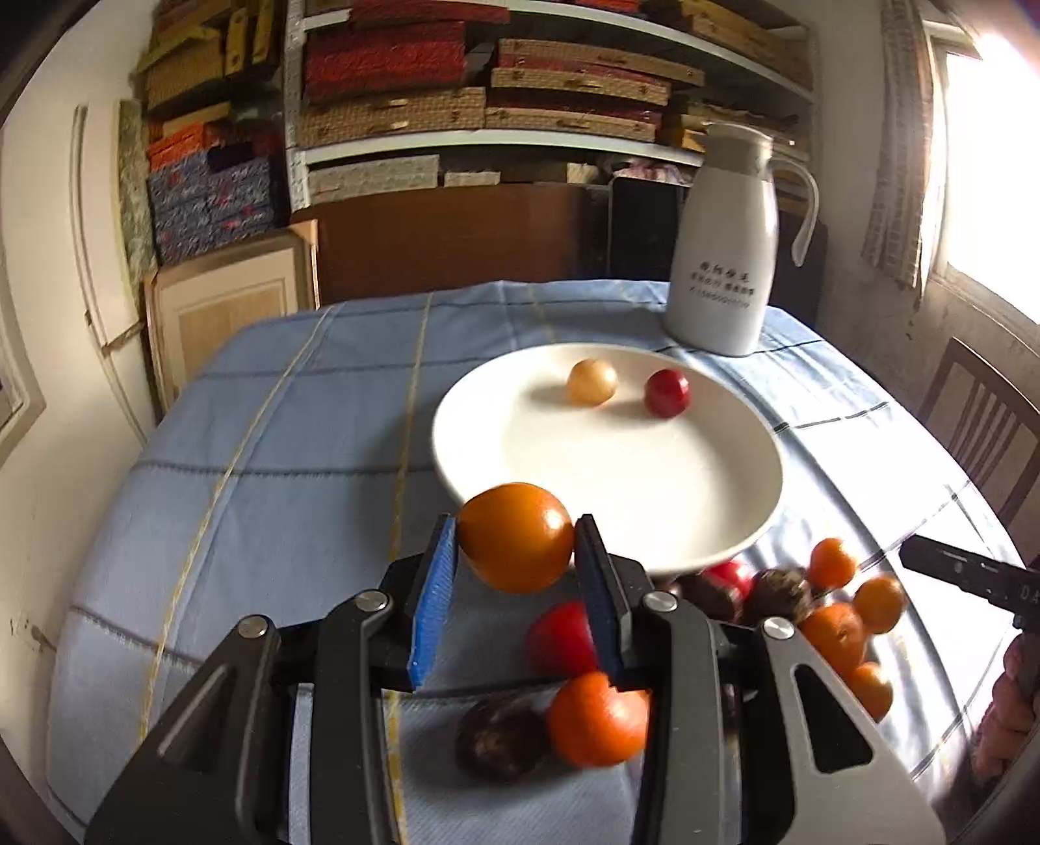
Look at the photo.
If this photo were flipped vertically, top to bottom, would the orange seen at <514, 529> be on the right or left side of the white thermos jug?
left
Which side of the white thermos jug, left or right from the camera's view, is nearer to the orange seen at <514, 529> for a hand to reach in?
left
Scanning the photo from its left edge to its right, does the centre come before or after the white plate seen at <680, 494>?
before
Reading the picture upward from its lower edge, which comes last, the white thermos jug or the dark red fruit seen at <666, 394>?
the white thermos jug
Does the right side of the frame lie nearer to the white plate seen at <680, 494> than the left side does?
yes
